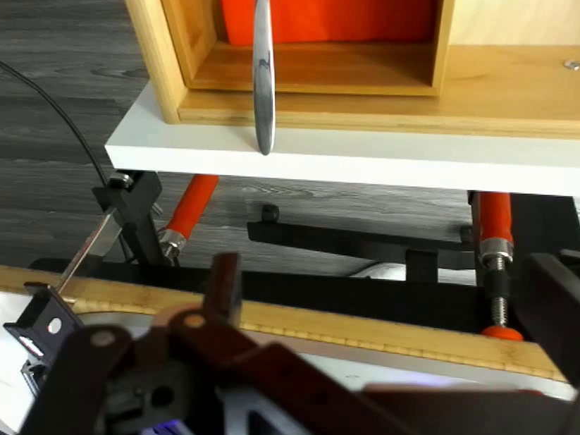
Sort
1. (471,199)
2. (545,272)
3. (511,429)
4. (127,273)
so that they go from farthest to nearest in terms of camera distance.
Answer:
(471,199)
(127,273)
(545,272)
(511,429)

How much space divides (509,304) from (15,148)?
1620 mm

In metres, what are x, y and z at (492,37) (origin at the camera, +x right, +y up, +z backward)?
(0.127, 0.113, -0.326)

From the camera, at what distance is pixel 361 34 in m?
0.327

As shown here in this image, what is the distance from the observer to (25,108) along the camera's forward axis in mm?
1465

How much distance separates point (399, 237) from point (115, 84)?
879 millimetres

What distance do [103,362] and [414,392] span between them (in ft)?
0.194

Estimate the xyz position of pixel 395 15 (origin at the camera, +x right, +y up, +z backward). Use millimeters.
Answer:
(64, 122, -315)

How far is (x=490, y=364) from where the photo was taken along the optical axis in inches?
11.13

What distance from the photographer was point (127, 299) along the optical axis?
1.050 feet

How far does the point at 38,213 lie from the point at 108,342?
188.3 cm

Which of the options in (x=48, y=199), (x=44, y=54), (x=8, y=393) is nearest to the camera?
(x=8, y=393)

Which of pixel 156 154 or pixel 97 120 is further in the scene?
pixel 97 120

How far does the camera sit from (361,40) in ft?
1.082

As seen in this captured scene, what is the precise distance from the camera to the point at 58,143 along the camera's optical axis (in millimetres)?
1539

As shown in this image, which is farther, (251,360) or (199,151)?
(199,151)

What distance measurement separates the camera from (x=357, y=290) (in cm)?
35.3

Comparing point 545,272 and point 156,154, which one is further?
point 156,154

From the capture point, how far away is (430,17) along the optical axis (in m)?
0.311

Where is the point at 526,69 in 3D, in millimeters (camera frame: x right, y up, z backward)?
(140, 88, -309)

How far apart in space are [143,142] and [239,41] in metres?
0.093

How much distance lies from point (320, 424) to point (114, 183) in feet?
0.976

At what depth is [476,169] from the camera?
27.6 centimetres
